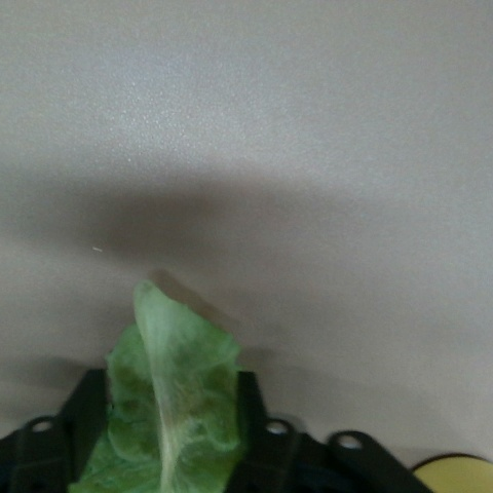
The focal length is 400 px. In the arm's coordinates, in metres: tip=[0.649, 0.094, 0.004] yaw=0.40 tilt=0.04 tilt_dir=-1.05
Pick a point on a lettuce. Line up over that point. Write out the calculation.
Lettuce: at (171, 441)
Going straight down, the gripper lands at: (173, 392)
Offset right in the picture ≈ -0.001 m
Offset up in the picture ≈ -0.012 m
Picture right, in the arm's axes = (cos(yaw), sin(yaw)) = (cos(0.40), sin(0.40)) = (0.921, 0.389)
Picture up, in the arm's axes = (-sin(yaw), cos(yaw)) = (-0.389, 0.921)
Move = offset right × picture right + offset up × picture up = -0.001 × (0.921, 0.389) + (-0.012) × (-0.389, 0.921) = (0.004, -0.011) m
Target = tip + move = (0.649, 0.094) + (0.004, -0.011) = (0.653, 0.083) m
Length of the move = √(0.004² + (-0.011)²) = 0.012 m
Lined up to begin with (within 0.02 m)? 0.012 < 0.02, so yes
